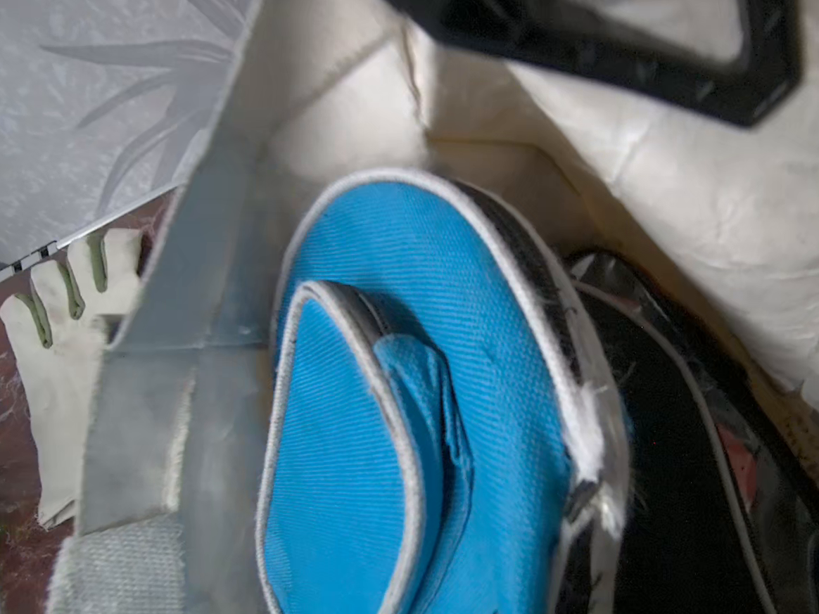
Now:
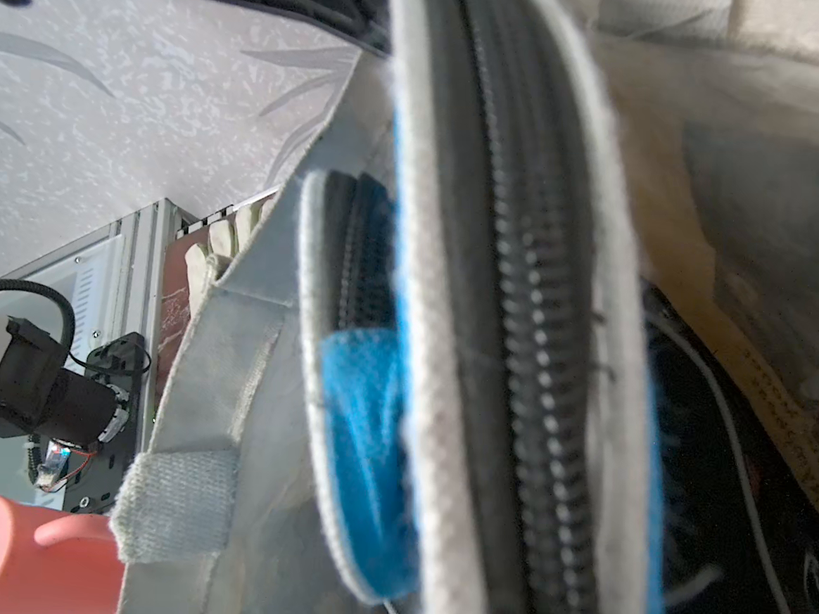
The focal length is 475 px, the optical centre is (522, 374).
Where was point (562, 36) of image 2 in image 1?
moved
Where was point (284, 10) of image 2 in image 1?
moved
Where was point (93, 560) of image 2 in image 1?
out of view
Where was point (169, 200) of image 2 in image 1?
out of view
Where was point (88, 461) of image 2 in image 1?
out of view
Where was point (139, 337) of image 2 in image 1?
out of view
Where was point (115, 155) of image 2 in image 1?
out of view
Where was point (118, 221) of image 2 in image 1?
out of view
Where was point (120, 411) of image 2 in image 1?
out of view
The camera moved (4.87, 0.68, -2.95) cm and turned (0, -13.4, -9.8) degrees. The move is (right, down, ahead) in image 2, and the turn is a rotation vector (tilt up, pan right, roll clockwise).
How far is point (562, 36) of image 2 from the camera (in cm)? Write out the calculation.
Same point in image 1: it moved, so can't triangulate
Depth ≈ 6.1 cm
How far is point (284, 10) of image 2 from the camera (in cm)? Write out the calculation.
Same point in image 1: it moved, so can't triangulate
Depth ≈ 10.7 cm
